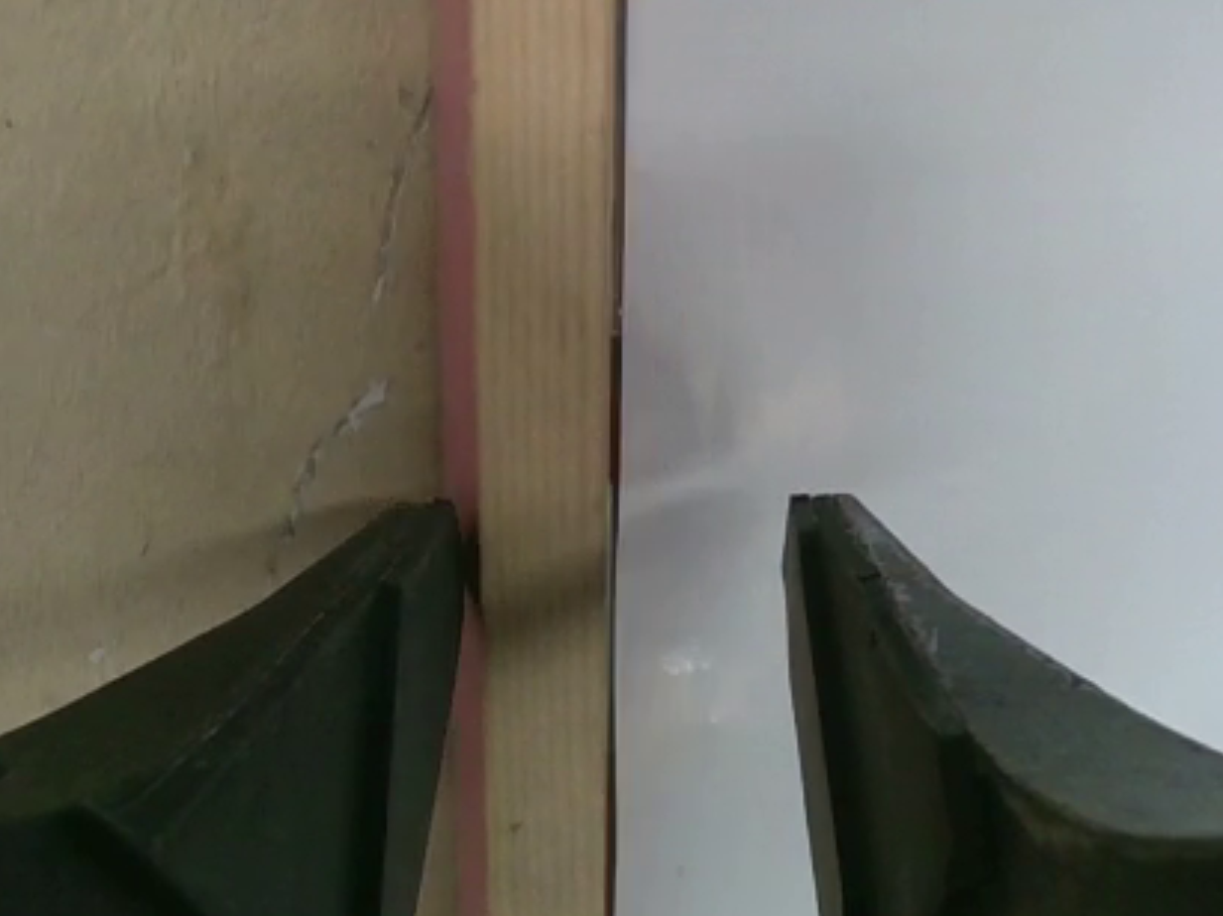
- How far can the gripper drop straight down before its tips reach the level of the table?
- 1.7 cm
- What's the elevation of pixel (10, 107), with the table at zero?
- 0.0 cm
